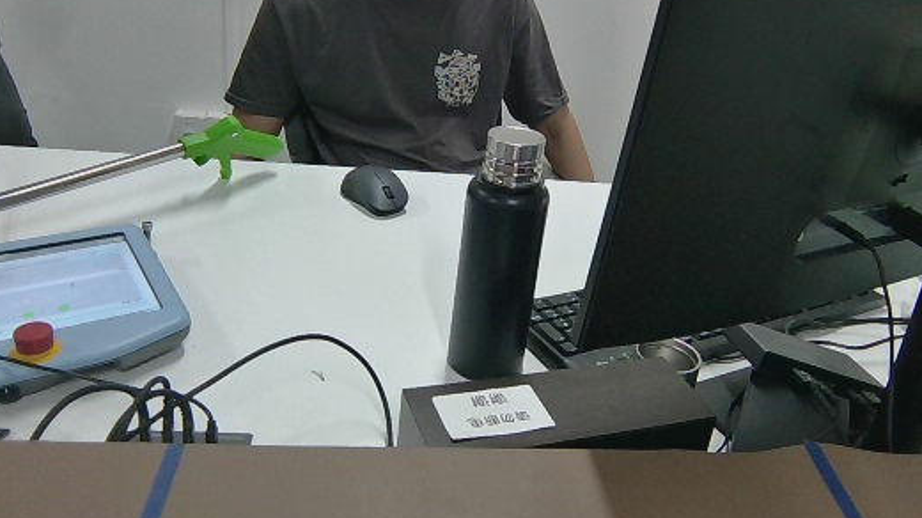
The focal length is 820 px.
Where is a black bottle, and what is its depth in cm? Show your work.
Location: (506, 196)
Opposite edges: (461, 249), (537, 258)
Size in pixels = sqrt((537 - 461)^2 + (258 - 249)^2) = 77 px
True size: about 6.5 cm
Distance from the camera = focal length * true size / size in pixels = 820 * 6.5 / 77 = 69.2 cm
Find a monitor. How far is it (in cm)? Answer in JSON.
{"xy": [841, 11], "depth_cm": 50.7}
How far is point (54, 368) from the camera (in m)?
0.640
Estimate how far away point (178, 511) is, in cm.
43.4
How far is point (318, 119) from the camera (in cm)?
139.6
